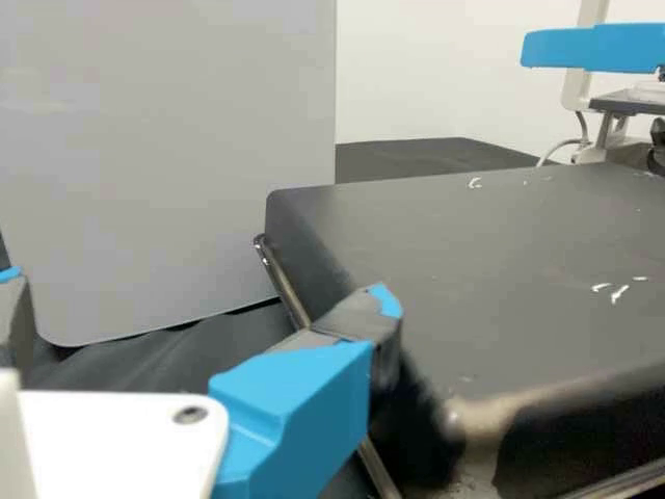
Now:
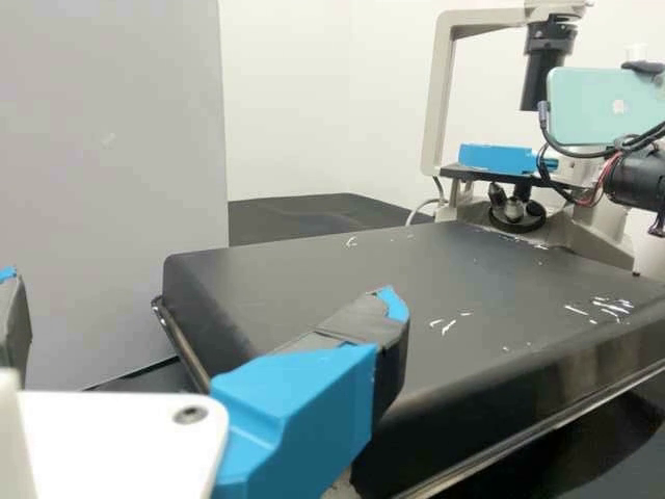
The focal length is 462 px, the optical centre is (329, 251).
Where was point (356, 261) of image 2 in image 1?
[482, 206]
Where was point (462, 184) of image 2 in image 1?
[615, 121]
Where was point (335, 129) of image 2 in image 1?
[452, 63]
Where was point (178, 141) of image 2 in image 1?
[286, 65]
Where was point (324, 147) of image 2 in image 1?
[439, 84]
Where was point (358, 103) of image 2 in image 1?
[483, 31]
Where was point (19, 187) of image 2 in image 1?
[130, 113]
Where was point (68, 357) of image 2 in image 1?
[178, 288]
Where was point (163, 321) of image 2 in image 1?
[265, 261]
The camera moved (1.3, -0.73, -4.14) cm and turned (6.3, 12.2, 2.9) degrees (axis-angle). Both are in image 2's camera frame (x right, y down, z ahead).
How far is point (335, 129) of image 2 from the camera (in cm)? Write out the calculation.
Match in image 1: (452, 63)
Lens distortion: small
Without the rotation = (452, 63) rotated by (-6.3, -12.2, -2.9) degrees = (341, 122)
Parallax in y = 122 - 129 = -7 px, too small to triangulate
Estimated depth: about 145.1 cm
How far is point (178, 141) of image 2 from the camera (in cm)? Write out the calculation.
Match in image 1: (286, 65)
Lens distortion: small
Without the rotation = (286, 65) rotated by (-6.3, -12.2, -2.9) degrees = (178, 120)
Parallax in y = 120 - 141 = -21 px
Pixels from centre = 120 - 251 = -131 px
Depth = (focal length * move down - pixels from centre * move ahead) / parallax = (462 * (-0.73) - (-131) * (-4.14)) / (-21) = (-337.26 - 542.34) / (-21) = -879.6 / (-21) = 41.9 cm
